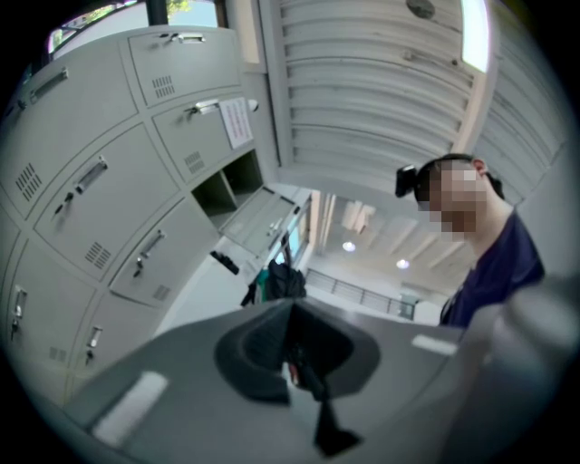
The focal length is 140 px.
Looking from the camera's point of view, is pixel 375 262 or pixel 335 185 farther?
pixel 375 262

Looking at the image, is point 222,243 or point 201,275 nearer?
point 201,275

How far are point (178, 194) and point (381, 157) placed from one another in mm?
1773

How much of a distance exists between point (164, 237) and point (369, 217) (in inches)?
194.97

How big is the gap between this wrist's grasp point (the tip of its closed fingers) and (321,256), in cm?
629.0

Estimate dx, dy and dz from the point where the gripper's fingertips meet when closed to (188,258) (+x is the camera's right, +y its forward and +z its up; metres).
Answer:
(-0.453, 0.391, -0.063)

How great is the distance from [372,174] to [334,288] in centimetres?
537.9

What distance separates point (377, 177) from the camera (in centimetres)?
142.2

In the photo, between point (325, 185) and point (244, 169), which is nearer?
point (244, 169)

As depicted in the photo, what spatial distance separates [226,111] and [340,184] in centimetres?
137.1

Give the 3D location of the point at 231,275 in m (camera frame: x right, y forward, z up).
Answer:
(-0.350, 0.742, -0.260)

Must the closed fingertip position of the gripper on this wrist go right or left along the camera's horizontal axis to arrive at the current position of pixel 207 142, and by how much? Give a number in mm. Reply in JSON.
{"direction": "left", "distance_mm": 333}

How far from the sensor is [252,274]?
77.26 inches

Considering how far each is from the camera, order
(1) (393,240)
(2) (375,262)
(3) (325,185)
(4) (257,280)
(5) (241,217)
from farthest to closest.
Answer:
(2) (375,262) > (1) (393,240) > (4) (257,280) > (3) (325,185) > (5) (241,217)

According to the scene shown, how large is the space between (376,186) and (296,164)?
3.489 ft

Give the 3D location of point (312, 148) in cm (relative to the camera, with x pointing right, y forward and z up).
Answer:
(26.3, 156.2, 105.9)

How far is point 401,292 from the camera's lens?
4.794 meters

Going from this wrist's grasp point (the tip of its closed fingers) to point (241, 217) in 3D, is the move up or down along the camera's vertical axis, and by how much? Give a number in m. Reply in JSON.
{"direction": "up", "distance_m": 0.129}

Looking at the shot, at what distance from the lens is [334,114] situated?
1.142 meters

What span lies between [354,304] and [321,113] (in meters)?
6.409

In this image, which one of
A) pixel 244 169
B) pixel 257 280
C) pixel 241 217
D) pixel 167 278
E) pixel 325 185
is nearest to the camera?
pixel 167 278

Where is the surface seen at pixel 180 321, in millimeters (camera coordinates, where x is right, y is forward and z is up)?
(-507, 457, -412)

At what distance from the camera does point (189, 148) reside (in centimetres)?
37.5

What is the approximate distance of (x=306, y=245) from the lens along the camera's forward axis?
615.1 cm

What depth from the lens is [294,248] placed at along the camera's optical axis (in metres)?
5.206

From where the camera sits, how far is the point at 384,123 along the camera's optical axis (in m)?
0.972

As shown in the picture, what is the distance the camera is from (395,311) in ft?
15.426
